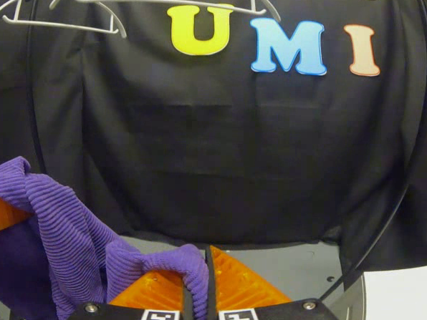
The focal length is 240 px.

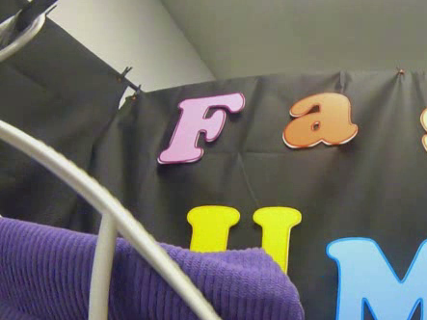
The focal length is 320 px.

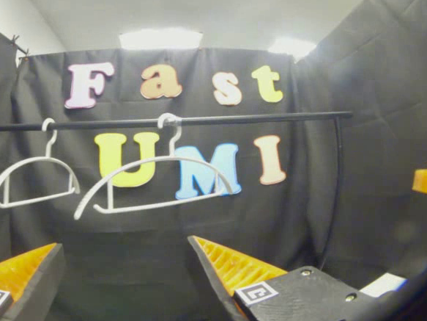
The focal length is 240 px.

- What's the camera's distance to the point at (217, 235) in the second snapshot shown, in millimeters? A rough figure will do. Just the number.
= 827
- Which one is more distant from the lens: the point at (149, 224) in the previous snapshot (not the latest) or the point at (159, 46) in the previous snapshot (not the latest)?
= point at (159, 46) in the previous snapshot (not the latest)
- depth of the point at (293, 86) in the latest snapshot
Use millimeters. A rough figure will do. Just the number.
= 1253
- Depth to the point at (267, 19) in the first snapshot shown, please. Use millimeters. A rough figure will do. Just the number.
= 846
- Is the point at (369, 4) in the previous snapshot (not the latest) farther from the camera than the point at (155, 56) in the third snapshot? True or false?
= True.
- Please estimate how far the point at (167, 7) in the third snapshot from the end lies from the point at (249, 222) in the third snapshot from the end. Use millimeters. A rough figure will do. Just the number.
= 1380
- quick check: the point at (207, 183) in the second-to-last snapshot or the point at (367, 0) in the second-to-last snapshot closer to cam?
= point at (207, 183) in the second-to-last snapshot
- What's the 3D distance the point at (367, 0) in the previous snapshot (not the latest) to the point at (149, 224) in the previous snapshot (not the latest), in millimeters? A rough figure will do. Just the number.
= 2090
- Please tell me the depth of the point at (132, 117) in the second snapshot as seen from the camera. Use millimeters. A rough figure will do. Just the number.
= 1286
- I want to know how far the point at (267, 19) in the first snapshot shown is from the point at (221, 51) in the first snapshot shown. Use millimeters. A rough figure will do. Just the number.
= 287
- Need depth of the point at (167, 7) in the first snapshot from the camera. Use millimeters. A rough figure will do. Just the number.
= 870
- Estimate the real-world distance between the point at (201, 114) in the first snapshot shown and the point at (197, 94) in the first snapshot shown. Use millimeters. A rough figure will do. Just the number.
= 103
